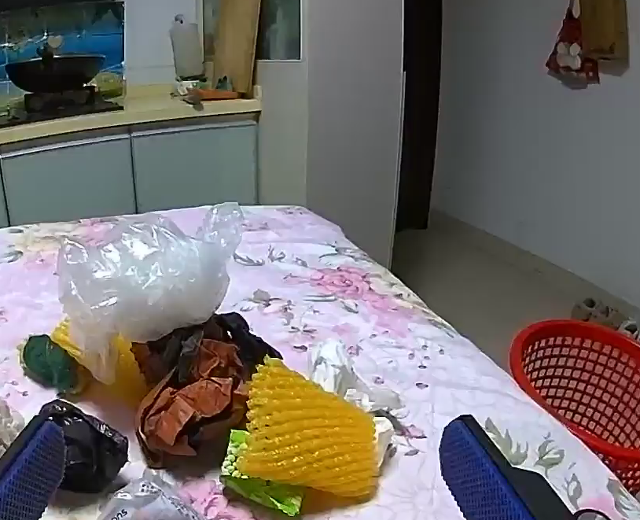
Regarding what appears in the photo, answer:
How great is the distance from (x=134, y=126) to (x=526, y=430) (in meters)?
1.205

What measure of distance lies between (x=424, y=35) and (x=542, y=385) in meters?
2.295

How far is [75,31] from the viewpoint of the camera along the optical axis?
1.449 metres

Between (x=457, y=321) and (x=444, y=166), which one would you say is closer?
(x=457, y=321)

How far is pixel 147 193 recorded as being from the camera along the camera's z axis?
1.287 metres

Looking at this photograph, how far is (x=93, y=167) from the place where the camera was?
46.17 inches

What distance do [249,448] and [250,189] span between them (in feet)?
4.251

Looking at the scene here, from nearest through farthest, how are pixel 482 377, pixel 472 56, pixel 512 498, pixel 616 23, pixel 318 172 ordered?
1. pixel 512 498
2. pixel 482 377
3. pixel 318 172
4. pixel 616 23
5. pixel 472 56

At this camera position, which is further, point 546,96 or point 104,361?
point 546,96

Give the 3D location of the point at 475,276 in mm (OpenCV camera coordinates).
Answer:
(726, 69, 2182)

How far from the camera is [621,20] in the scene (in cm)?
150.9

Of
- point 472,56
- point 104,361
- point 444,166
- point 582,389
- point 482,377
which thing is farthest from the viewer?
point 444,166

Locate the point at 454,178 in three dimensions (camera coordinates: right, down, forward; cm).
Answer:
(75.2, -45.5, 261.2)

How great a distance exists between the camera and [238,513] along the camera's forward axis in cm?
22.7

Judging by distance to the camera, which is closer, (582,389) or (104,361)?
(104,361)

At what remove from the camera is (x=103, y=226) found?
1.932 ft

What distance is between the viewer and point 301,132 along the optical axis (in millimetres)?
1216

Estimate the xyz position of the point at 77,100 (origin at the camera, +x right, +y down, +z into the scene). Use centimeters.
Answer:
(-73.9, -51.5, 132.4)

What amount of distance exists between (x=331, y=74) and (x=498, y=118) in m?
1.427

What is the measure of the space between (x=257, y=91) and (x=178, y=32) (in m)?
0.553

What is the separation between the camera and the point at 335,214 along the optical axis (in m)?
1.328

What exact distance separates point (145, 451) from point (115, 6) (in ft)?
5.706

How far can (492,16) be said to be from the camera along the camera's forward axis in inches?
82.65
